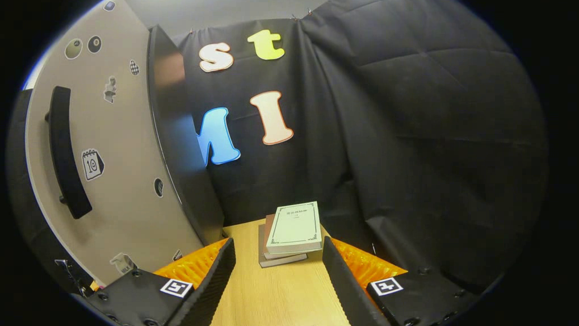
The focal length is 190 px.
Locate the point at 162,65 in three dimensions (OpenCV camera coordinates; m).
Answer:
(-0.356, -0.322, 0.354)

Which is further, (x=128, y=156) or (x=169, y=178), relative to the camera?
(x=169, y=178)

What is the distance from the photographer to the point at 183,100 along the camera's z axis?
0.54 metres

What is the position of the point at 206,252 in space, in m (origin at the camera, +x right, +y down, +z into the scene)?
(-0.059, 0.073, 0.106)

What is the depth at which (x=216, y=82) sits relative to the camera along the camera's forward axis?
2.627 ft

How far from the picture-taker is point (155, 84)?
1.037ft

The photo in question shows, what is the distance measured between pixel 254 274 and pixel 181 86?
79.6cm

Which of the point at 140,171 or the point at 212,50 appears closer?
the point at 140,171

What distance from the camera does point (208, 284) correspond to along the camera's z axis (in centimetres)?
6.9

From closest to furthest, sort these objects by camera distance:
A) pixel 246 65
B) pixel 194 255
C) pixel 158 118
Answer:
1. pixel 194 255
2. pixel 158 118
3. pixel 246 65

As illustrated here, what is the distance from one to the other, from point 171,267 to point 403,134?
2.740 feet

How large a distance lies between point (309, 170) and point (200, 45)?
1.04 m

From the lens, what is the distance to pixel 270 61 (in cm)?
84.5

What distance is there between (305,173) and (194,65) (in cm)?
91.7

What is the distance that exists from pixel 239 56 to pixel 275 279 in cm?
115.4

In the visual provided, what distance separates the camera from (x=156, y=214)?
265 mm

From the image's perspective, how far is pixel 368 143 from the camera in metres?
0.78

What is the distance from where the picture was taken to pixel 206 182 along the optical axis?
24.99 inches

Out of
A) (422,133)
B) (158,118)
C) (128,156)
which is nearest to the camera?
(128,156)

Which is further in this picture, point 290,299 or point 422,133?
point 422,133

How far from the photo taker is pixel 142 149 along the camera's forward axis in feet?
0.88

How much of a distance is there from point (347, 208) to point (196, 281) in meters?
0.92

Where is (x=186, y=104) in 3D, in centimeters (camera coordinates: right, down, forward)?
(-38.6, -25.6, 57.6)
